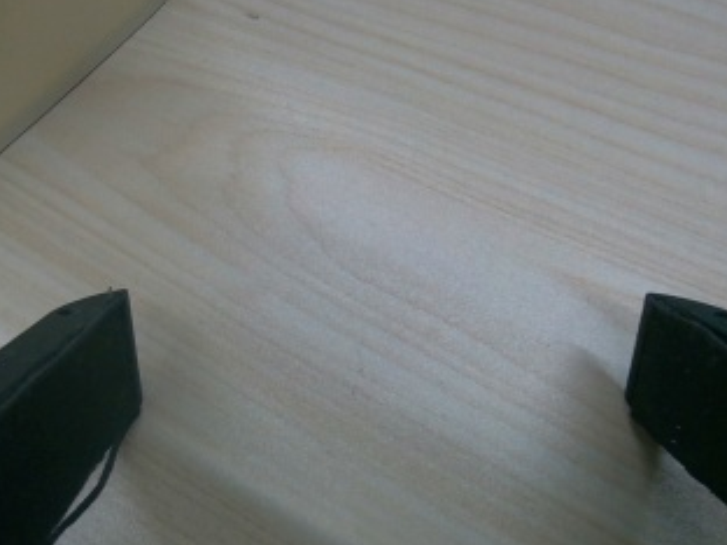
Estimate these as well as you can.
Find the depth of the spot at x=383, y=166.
12.5 cm

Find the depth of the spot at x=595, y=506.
9.3 cm

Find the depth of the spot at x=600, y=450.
9.7 cm

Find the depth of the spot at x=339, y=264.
11.3 cm

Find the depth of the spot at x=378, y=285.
11.1 cm

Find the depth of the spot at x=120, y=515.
8.9 cm

